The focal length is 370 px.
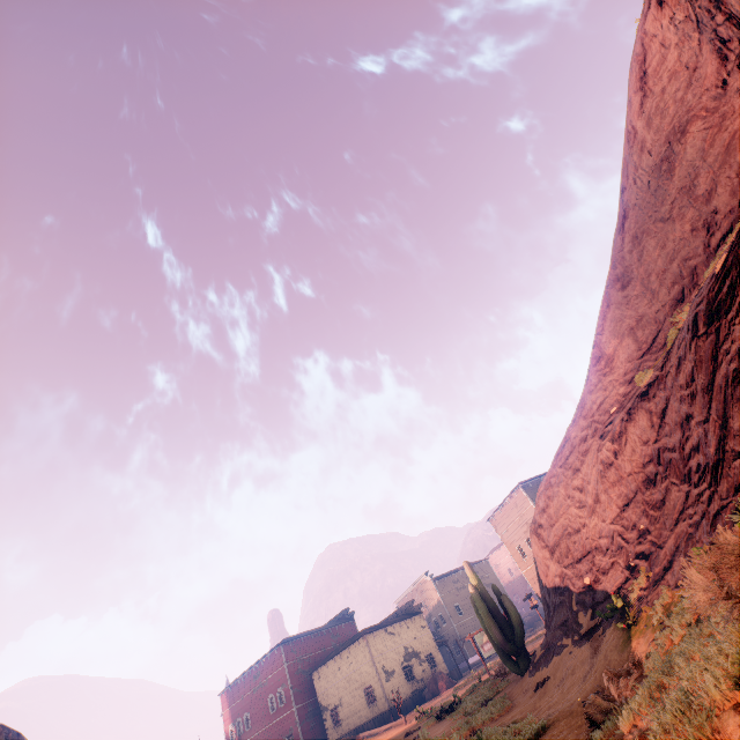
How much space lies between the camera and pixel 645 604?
26.0ft

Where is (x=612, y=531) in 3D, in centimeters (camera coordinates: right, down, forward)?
(724, 482, 1105)

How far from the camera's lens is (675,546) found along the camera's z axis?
25.7ft

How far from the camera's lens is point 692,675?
289cm

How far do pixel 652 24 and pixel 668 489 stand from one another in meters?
12.7

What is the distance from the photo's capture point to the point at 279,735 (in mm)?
40625

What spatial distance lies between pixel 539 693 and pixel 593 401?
9.81 meters

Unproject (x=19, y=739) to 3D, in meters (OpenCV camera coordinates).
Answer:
(-18.97, 19.97, 20.00)

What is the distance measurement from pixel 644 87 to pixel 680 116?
200 cm

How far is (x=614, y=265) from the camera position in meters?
14.3

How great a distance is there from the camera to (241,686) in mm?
47125

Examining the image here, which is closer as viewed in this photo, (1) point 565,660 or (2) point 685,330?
(2) point 685,330

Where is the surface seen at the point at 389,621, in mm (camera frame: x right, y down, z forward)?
(2201, 29014, 42688)

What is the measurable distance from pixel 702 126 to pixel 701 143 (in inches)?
15.6

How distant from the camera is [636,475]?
10445mm

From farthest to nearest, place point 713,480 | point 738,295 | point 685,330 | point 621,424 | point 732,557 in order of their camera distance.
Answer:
1. point 621,424
2. point 685,330
3. point 713,480
4. point 738,295
5. point 732,557

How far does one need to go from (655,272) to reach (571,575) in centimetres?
1046

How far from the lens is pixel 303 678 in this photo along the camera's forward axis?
1677 inches

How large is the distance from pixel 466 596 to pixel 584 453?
53.8 m

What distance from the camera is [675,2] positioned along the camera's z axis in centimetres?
933

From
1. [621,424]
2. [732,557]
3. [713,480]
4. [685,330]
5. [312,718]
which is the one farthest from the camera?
[312,718]

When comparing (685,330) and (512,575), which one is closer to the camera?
(685,330)

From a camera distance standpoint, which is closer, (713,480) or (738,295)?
(738,295)
